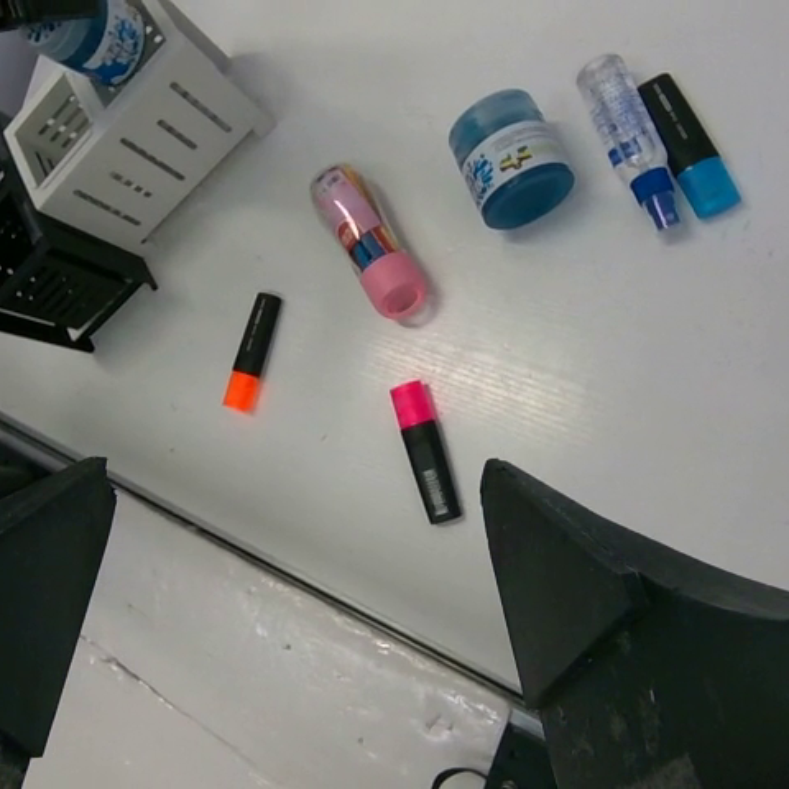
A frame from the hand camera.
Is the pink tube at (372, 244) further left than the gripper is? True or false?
false

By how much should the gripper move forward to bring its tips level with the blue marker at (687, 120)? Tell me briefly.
Around 32.0 centimetres to go.

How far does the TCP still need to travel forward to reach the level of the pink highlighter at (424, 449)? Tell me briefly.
Roughly 18.8 centimetres ahead of the tips.

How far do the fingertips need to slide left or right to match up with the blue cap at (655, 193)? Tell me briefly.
Maybe 21.8 centimetres right.

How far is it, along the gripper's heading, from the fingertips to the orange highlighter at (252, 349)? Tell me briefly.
That'd be 30.3 centimetres.

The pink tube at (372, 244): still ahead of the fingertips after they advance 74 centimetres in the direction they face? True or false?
false

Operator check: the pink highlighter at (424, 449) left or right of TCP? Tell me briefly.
Going by the photo, right.

